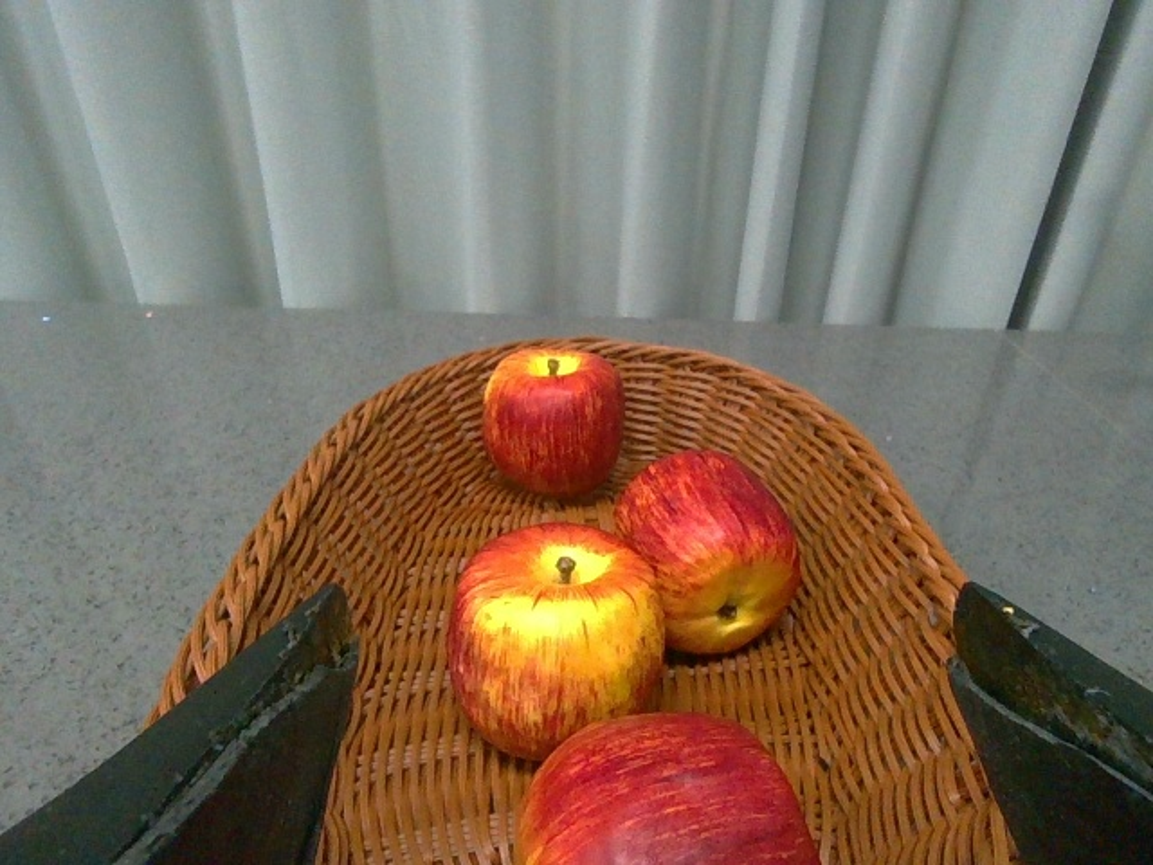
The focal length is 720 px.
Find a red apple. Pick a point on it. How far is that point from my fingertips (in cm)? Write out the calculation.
Where the fingertips would meet: at (639, 594), depth ~ 10.2 cm
Red apple: at (671, 788), depth ~ 15.6 cm
Forward = object depth - fingertip depth = 15.6 - 10.2 = 5.4 cm
Right of the fingertips ~ 1.2 cm
Down from the fingertips ~ 5.4 cm
Distance = sqrt(forward**2 + right**2 + down**2) = sqrt(5.4**2 + 1.2**2 + 5.4**2) = 7.7 cm
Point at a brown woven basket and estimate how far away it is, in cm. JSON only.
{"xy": [399, 496], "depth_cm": 33.3}
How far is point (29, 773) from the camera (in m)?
0.24
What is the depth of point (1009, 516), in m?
0.38
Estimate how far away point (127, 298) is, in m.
0.67
